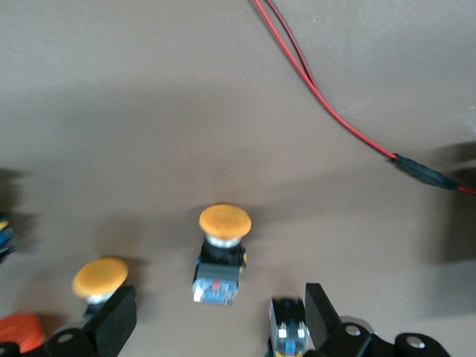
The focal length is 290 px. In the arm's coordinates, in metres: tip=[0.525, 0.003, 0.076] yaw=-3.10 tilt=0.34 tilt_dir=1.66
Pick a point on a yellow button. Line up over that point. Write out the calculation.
Yellow button: at (224, 221)
Where the gripper would land: (224, 239)
Offset right in the picture ≈ 0.000 m
Offset up in the picture ≈ 0.010 m
Picture right, in the arm's axes = (cos(yaw), sin(yaw)) = (cos(-3.10), sin(-3.10)) = (-0.999, -0.042)
Picture up, in the arm's axes = (-sin(yaw), cos(yaw)) = (0.042, -0.999)
Move = offset right × picture right + offset up × picture up = 0.000 × (-0.999, -0.042) + 0.010 × (0.042, -0.999) = (0.000, -0.010) m
New position = tip + move = (0.525, 0.003) + (0.000, -0.010) = (0.525, -0.007) m
Length of the move = √(0.000² + (-0.010)²) = 0.010 m
Already lined up (within 0.02 m)? 0.010 < 0.02, so yes
